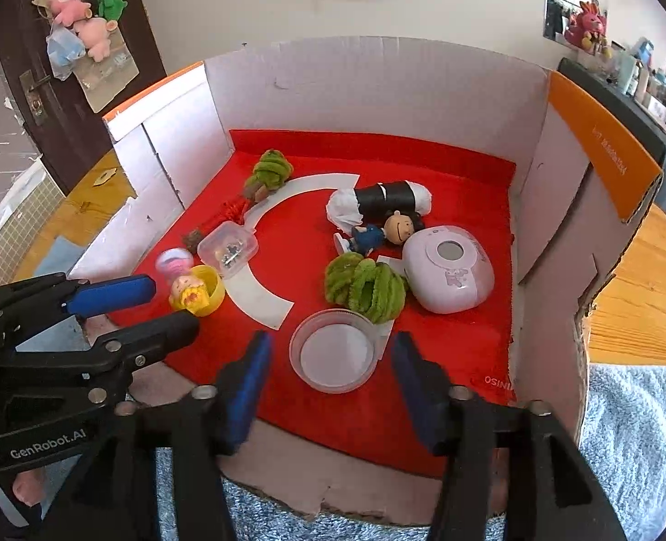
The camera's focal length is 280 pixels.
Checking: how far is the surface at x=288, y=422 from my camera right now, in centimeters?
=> Around 11.6 centimeters.
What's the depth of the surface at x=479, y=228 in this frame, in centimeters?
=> Somewhere near 17.0 centimeters.
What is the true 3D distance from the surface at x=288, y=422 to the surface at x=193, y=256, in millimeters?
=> It's about 127 millimeters.
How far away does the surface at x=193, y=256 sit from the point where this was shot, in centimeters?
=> The surface at x=193, y=256 sits about 17.9 centimeters away.
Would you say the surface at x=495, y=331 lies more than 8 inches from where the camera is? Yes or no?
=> no
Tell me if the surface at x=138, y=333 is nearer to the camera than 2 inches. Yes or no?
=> no
